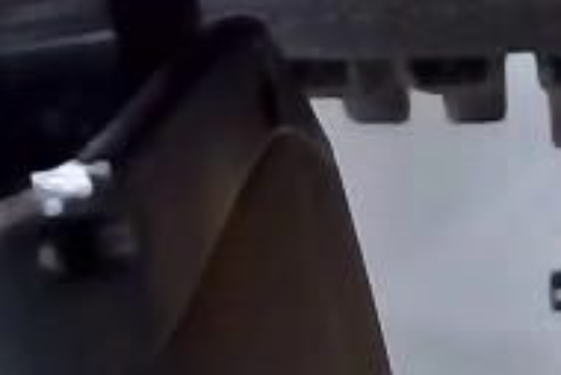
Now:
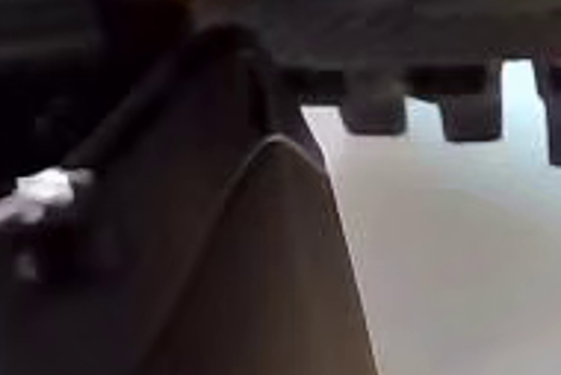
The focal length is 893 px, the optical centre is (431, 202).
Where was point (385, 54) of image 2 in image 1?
on the gripper
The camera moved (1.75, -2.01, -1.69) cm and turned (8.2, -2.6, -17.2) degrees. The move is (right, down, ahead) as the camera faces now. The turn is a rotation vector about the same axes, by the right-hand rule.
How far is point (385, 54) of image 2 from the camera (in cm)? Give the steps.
Match in image 1: it moves with the camera, so can't triangulate
Depth by eye: about 8.8 cm
